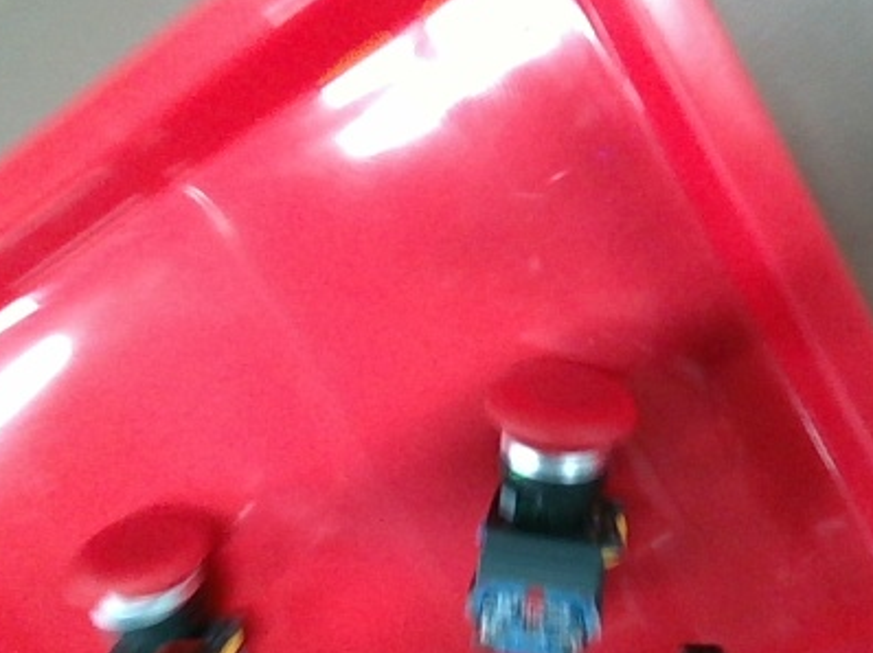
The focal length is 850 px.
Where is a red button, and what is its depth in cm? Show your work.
Location: (560, 404)
Opposite edges: (491, 391), (632, 422)
Apparent size = √((632 − 491)² + (422 − 391)²) = 144 px
Physical size ≈ 3.9 cm
Distance from the camera = focal length × physical size ÷ apparent size = 850 × 3.9 ÷ 144 = 23.0 cm
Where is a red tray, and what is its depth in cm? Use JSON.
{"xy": [461, 139], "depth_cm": 22.4}
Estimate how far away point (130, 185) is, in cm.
23.4
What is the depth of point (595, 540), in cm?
22.3
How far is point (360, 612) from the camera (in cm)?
27.4
